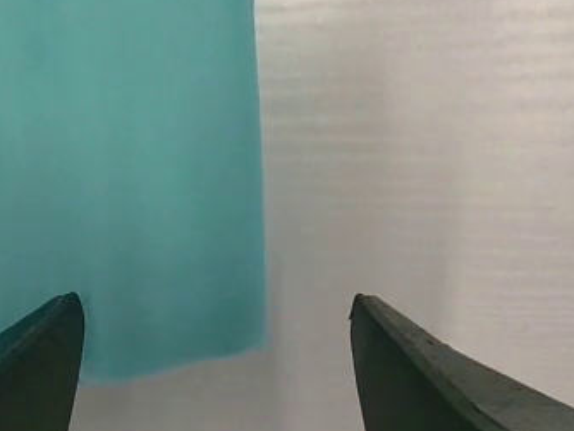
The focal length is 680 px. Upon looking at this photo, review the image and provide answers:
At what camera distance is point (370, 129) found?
195mm

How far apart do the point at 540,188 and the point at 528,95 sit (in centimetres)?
2.6

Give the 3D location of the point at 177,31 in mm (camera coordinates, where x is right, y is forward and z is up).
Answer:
(-31, 187, 51)

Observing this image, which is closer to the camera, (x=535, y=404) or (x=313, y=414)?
(x=535, y=404)

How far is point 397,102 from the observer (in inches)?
7.61

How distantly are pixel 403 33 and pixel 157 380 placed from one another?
127 mm

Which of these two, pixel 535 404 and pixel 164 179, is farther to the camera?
pixel 164 179

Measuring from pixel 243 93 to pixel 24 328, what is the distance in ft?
0.32

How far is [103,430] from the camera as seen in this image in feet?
0.70

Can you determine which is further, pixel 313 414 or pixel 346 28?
pixel 313 414

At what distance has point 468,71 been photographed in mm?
192

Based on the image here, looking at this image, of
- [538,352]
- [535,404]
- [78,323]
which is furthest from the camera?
[538,352]

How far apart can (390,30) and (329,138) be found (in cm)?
3.4

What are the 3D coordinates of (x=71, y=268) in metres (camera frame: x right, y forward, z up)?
(-0.065, 0.199, -0.016)

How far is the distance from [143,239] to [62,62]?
0.06 m

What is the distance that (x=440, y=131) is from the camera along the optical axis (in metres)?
0.20

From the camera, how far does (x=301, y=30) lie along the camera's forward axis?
0.622 feet

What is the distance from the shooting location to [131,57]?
0.19 m

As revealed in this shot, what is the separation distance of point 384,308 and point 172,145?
8.5 cm

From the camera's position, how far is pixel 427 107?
0.635ft

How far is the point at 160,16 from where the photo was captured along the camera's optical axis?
0.19m

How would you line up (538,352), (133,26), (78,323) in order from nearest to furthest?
(78,323), (133,26), (538,352)

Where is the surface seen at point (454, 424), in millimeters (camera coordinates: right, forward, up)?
(21, 87, -27)
